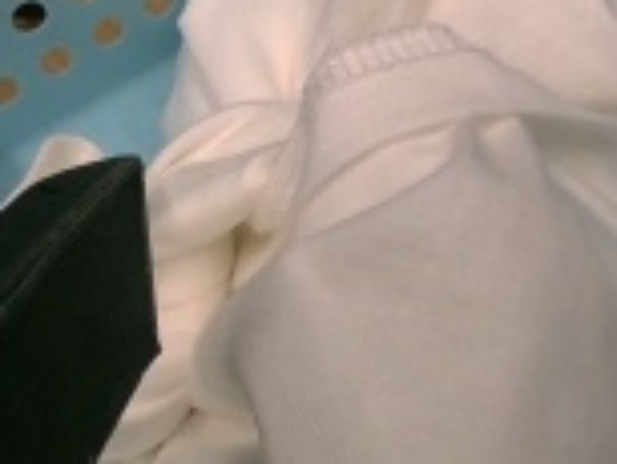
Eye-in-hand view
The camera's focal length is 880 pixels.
Where in the image do you see a white garment, and how far from the camera (in centimeters)?
<461, 272>, 10.9 cm
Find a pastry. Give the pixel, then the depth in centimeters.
not in view
